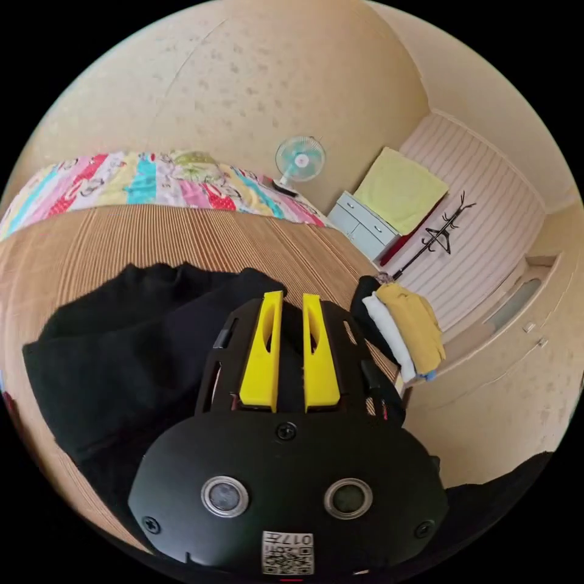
The range from the camera to the surface at (416, 285) is 256.8 centimetres.
Looking at the surface at (218, 202) and the surface at (356, 226), the camera sits closer to the surface at (218, 202).
A straight line from the surface at (416, 285) to the surface at (218, 202) would be 311.7 centimetres long.
Between the surface at (164, 213) and the surface at (327, 433), the greater distance from the camera belongs to the surface at (164, 213).
The distance from the surface at (164, 213) to the surface at (327, 433) is 78.9 centimetres.
The picture puts the surface at (249, 225) at a depth of 76.2 centimetres.
The distance between the lens and the surface at (351, 169) is 209.1 centimetres.
